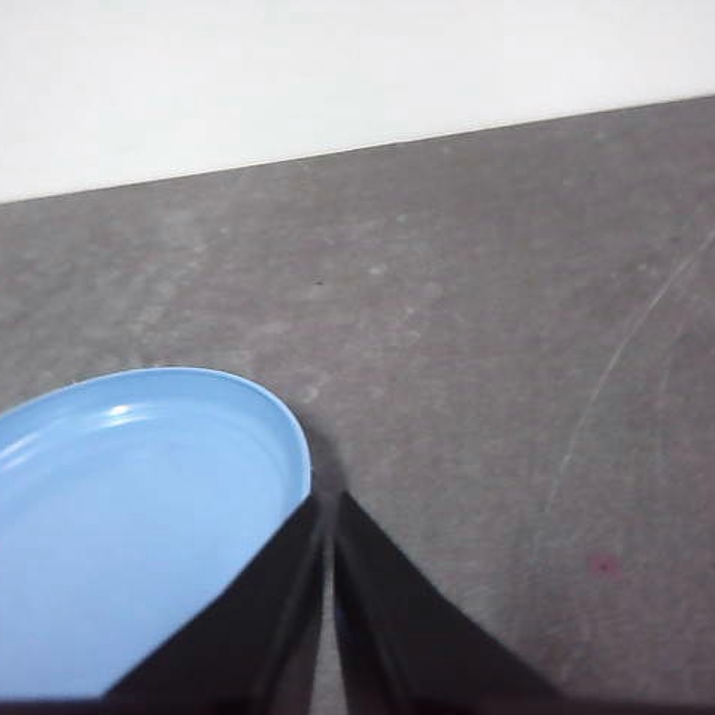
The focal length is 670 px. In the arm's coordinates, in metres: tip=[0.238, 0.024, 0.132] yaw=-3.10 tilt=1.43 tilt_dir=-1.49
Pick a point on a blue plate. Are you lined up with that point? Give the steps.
Blue plate: at (76, 553)
Spot straight below the gripper: below the picture
Gap right in the picture ≈ -0.137 m
Gap up in the picture ≈ 0.119 m
Picture right, in the arm's axes = (cos(yaw), sin(yaw)) = (cos(-3.10), sin(-3.10)) = (-0.999, -0.042)
Picture up, in the arm's axes = (-sin(yaw), cos(yaw)) = (0.042, -0.999)
Move = gap right · picture right + gap up · picture up = -0.137 · (-0.999, -0.042) + 0.119 · (0.042, -0.999) = (0.142, -0.113) m
Goal = tip + move = (0.238, 0.024) + (0.142, -0.113) = (0.380, -0.089) m
Distance to move = √(0.142² + (-0.113)²) = 0.181 m
Lined up (within 0.02 m)? 0.181 ≥ 0.02, so no
